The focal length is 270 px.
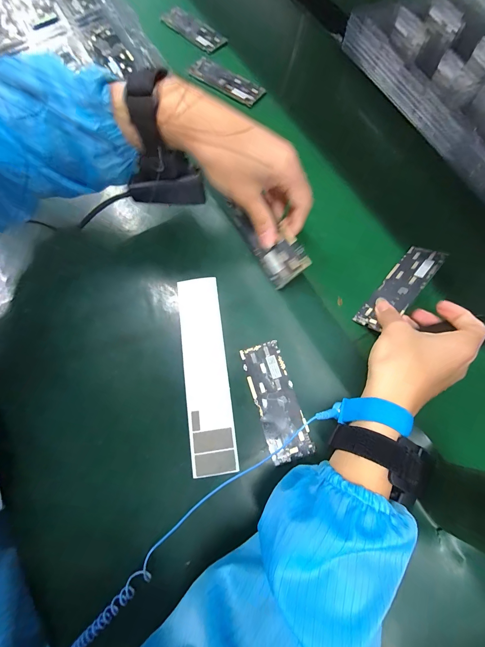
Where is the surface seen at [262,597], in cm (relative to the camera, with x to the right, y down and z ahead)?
(1.4, 17.7, 16.2)

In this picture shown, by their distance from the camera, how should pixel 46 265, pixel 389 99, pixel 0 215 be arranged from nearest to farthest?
pixel 0 215 → pixel 46 265 → pixel 389 99

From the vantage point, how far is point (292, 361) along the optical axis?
299 millimetres

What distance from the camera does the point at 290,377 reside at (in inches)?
11.54

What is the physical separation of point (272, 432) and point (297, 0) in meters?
0.754

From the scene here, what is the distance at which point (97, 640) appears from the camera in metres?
0.260

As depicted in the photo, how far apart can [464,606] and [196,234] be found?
0.479 metres

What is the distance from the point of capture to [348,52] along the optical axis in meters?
0.474

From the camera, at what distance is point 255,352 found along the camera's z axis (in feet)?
0.998

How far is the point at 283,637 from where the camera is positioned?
142 mm

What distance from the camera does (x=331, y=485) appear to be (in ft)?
0.613

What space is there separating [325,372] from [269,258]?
0.472 feet

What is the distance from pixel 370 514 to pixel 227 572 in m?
0.112

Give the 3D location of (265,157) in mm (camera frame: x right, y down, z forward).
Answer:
(23, -152, 265)

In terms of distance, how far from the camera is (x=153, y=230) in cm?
37.6

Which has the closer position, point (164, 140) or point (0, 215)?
point (164, 140)

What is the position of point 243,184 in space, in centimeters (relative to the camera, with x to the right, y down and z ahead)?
(0.3, -13.1, 27.3)

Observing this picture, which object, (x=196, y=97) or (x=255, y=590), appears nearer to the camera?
(x=255, y=590)

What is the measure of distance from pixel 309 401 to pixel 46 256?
362mm

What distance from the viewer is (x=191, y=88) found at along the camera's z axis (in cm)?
24.8

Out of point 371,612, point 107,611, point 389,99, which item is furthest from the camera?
point 389,99

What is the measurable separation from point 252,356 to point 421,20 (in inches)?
22.92

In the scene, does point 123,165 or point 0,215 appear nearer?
point 123,165
